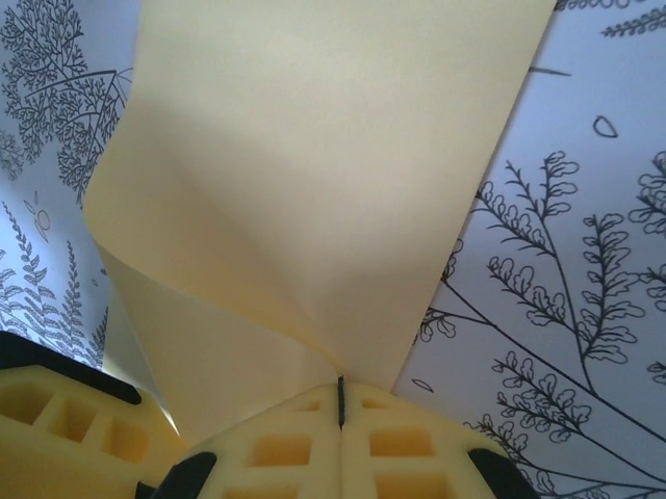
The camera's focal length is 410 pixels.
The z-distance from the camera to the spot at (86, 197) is 5.1 inches.
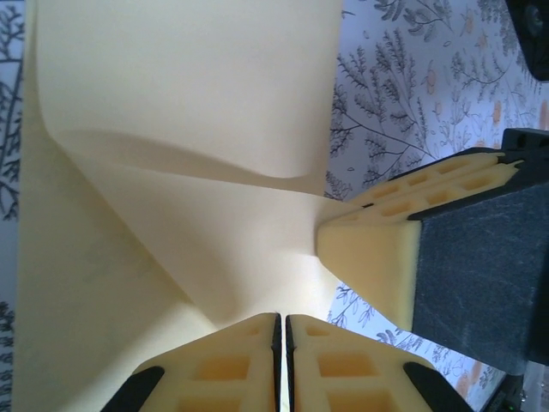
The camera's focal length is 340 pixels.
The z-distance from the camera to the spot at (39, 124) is 2.9 inches.
